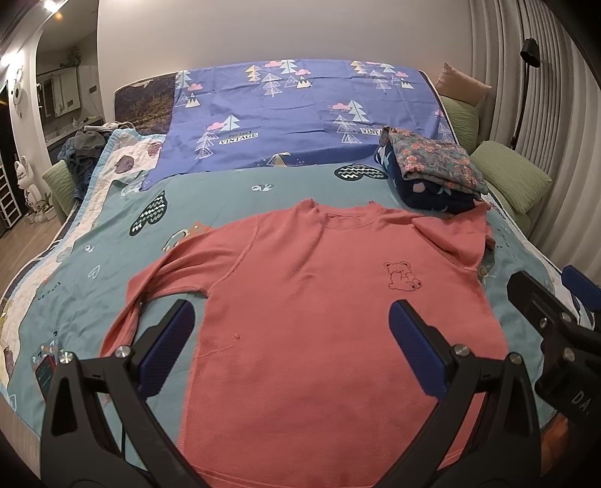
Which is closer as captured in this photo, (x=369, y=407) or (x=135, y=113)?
(x=369, y=407)

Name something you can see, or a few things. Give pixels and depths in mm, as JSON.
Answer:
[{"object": "teal bedspread", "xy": [233, 195], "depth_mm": 485}, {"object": "coral long-sleeved shirt", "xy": [319, 300], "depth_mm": 256}]

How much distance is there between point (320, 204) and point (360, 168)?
235 mm

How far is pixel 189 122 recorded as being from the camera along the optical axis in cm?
97.7

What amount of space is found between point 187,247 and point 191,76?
1.165 m

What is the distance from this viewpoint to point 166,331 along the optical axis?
79mm

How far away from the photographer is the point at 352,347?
20.7cm

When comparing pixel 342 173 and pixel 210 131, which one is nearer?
pixel 342 173

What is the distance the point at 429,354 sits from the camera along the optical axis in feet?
0.217

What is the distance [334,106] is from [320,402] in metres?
1.103

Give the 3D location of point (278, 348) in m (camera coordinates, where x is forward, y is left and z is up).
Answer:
(0.211, 0.012, -0.111)

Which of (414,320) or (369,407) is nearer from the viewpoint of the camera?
(414,320)

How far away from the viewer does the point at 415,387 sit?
16.3 cm

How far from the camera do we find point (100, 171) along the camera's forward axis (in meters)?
0.735

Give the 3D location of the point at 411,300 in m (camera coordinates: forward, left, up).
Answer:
(0.247, -0.147, -0.077)

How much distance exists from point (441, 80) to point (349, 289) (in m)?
1.546

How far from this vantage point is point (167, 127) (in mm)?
981

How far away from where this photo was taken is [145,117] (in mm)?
971
